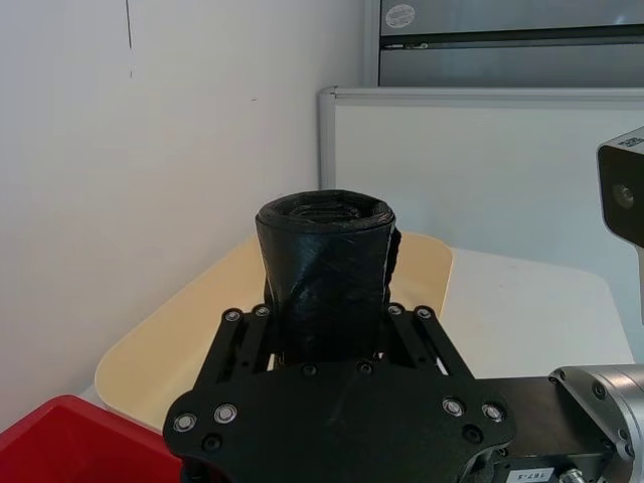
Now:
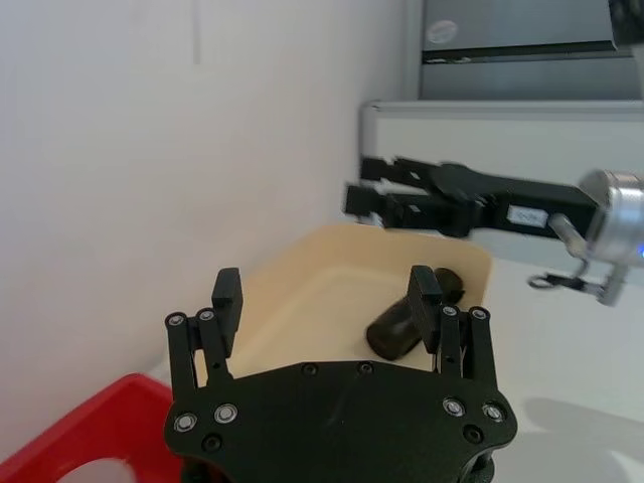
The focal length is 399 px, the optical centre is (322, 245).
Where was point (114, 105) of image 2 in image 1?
[28, 91]
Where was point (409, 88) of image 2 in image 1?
[367, 74]
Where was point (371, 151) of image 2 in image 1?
[329, 139]
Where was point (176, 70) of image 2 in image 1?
[105, 53]
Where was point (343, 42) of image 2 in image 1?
[297, 25]
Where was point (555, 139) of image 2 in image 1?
[513, 127]
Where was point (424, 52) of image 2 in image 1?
[382, 37]
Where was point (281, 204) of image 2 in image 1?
[234, 198]
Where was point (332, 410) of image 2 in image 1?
on the gripper
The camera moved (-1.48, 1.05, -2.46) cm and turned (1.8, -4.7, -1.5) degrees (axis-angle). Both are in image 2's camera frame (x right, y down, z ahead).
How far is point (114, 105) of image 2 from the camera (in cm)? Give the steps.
Same point in image 1: (28, 91)
Lens distortion: small
With the camera's turn undone = (28, 91) rotated by (-1.8, 4.7, 1.5) degrees = (82, 106)
Disparity in x = 82 - 114 = -32 px
Pixels from centre = 82 - 322 = -240 px
Depth = (focal length × move right - pixels from centre × move ahead) / disparity = (399 × (-1.48) - (-240) × (-2.46)) / (-32) = (-590.52 - 590.4) / (-32) = -1180.92 / (-32) = 36.9 cm
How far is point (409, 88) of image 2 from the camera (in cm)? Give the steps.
Same point in image 1: (367, 74)
Lens distortion: small
With the camera's turn undone = (367, 74) rotated by (-1.8, 4.7, 1.5) degrees = (404, 88)
Disparity in x = 404 - 409 = -5 px, too small to triangulate
Depth by eye ≈ 99.1 cm
